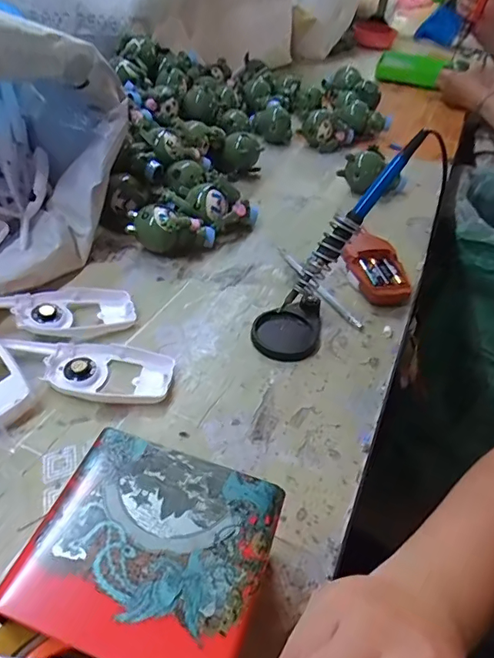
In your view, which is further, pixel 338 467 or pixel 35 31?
pixel 35 31

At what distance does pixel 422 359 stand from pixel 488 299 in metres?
0.15

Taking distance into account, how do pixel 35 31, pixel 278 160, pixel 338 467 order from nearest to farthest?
pixel 338 467
pixel 35 31
pixel 278 160

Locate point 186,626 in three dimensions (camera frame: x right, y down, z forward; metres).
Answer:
(-0.028, 0.137, 0.220)

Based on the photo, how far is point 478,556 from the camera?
0.832ft

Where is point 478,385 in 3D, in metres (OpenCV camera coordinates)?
(0.410, 0.101, 0.842)

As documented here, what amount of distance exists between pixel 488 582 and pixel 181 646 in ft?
0.51

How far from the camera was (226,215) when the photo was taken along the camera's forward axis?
0.61 m

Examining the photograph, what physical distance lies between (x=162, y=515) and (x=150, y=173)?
1.547ft

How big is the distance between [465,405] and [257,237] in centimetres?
51.0

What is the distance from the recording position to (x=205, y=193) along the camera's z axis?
0.60 metres

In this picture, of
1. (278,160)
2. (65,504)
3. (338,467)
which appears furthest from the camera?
(278,160)

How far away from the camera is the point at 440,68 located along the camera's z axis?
1.19 m

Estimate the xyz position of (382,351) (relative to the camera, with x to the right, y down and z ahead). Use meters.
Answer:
(0.141, 0.023, 0.494)

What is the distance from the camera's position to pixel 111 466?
0.898ft

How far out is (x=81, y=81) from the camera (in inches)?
19.64

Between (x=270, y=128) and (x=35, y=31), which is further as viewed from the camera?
(x=270, y=128)

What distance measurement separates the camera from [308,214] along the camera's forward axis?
2.230 ft

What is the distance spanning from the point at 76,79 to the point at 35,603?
48.4 cm

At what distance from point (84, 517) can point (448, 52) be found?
1.81 m

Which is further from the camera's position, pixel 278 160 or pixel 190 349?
pixel 278 160

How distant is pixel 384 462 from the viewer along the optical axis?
2.874 ft

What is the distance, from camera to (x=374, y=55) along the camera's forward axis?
136.4 centimetres
